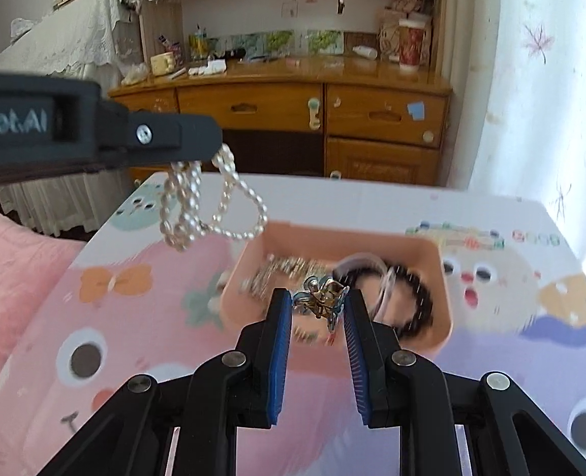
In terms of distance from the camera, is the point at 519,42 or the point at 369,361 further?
the point at 519,42

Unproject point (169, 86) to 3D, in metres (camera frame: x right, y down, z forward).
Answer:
(-0.422, -0.499, 0.896)

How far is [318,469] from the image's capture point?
173mm

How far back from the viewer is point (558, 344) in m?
0.210

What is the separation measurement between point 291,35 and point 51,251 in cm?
123.4

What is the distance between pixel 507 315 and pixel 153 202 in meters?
0.485

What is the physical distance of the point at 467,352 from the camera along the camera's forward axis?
0.752 feet

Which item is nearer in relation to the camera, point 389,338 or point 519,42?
point 389,338

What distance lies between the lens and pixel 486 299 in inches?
10.59

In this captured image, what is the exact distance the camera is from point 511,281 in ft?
0.922

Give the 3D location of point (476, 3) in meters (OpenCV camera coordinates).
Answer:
(0.390, -0.510, 0.444)

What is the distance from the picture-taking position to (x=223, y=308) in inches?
9.06

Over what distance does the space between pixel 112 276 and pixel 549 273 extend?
1.718 ft

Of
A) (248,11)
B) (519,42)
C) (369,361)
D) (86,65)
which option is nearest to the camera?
(369,361)

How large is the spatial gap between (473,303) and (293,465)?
0.731 ft

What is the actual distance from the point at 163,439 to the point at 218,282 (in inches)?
10.14

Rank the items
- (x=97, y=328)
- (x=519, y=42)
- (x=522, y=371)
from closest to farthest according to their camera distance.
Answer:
(x=522, y=371) → (x=97, y=328) → (x=519, y=42)

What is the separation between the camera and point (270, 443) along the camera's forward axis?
190 mm

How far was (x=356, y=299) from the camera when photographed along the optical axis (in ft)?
0.361

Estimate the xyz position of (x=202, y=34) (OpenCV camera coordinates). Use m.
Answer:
(-0.444, -0.936, 1.186)

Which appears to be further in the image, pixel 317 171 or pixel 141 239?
pixel 317 171

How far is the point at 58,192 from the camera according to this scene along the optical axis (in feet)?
4.058

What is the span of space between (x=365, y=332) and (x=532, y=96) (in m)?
0.515
